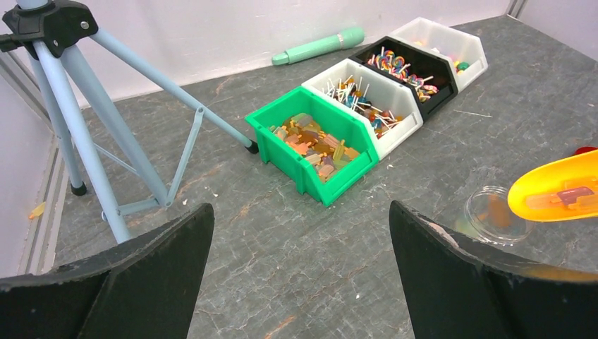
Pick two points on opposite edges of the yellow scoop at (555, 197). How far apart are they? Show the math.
True size ≈ 5.6 cm
Opposite edges: (551, 163), (558, 220)
Size in pixels = √((558 − 551)² + (220 − 163)²) = 57 px
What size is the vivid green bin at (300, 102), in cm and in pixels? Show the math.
True size ≈ 18.4 cm
Opposite edges: (269, 104), (356, 180)
Size in pixels = √((356 − 269)² + (180 − 104)²) = 116 px
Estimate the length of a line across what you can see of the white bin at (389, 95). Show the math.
True size ≈ 18.8 cm
Opposite edges: (333, 65), (408, 136)
Size in pixels = √((408 − 333)² + (136 − 65)²) = 103 px
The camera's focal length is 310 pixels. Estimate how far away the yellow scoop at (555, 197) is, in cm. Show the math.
Depth = focal length × true size ÷ size in pixels = 310 × 5.6 ÷ 57 = 30.5 cm
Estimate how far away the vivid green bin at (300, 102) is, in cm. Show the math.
Depth = focal length × true size ÷ size in pixels = 310 × 18.4 ÷ 116 = 49.2 cm
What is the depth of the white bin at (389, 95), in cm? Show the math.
Depth = focal length × true size ÷ size in pixels = 310 × 18.8 ÷ 103 = 56.6 cm
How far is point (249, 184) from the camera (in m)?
0.489
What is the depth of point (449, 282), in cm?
8.7
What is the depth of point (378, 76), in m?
0.532
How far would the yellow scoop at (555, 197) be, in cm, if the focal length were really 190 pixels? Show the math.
Depth = focal length × true size ÷ size in pixels = 190 × 5.6 ÷ 57 = 18.7 cm
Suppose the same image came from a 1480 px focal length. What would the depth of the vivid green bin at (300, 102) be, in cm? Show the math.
Depth = focal length × true size ÷ size in pixels = 1480 × 18.4 ÷ 116 = 234.8 cm
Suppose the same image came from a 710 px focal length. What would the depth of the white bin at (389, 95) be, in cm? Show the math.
Depth = focal length × true size ÷ size in pixels = 710 × 18.8 ÷ 103 = 129.6 cm
